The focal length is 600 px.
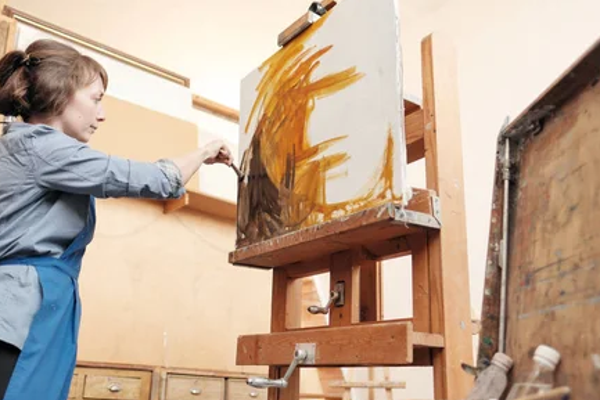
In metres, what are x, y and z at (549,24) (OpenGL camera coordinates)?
(1.65, 1.17, -4.04)

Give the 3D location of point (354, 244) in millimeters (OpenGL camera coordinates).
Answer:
(144, -119, -1614)

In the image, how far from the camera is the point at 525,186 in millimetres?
1059

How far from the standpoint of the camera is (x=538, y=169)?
39.8 inches

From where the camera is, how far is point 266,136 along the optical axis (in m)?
1.91

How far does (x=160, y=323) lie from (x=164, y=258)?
36cm

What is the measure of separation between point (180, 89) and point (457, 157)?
232 cm

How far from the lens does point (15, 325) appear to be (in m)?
1.16

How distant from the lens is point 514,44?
4218 mm

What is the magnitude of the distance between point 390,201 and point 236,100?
441 cm

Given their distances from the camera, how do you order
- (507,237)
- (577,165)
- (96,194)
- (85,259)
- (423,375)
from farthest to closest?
(423,375) → (85,259) → (96,194) → (507,237) → (577,165)

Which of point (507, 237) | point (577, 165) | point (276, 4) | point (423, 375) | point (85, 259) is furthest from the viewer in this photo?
point (276, 4)

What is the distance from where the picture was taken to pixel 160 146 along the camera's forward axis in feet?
10.9

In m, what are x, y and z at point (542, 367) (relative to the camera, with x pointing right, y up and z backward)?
(0.32, -0.22, -0.79)

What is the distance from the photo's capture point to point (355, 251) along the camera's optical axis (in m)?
1.65

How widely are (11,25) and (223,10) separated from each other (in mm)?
2508

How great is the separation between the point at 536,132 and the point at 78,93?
103 centimetres

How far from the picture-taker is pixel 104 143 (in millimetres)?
3156

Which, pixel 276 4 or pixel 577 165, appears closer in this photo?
pixel 577 165

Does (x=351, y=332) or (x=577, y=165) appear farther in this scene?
(x=351, y=332)

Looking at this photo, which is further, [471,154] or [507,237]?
[471,154]

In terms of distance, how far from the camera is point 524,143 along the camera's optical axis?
110 centimetres

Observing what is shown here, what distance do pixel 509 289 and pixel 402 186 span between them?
404 millimetres
